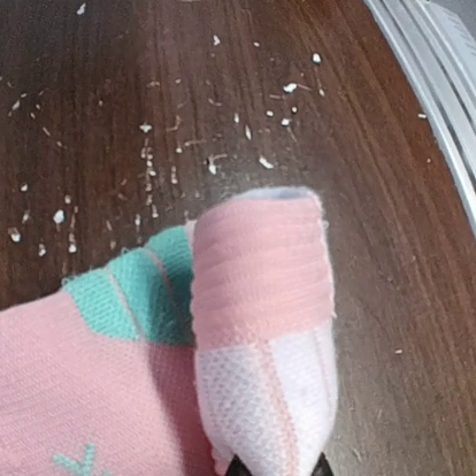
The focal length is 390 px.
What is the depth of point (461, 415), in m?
0.14
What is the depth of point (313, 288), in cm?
8.4
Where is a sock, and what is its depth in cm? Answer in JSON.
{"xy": [262, 285], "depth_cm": 7.8}
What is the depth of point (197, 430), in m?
0.09
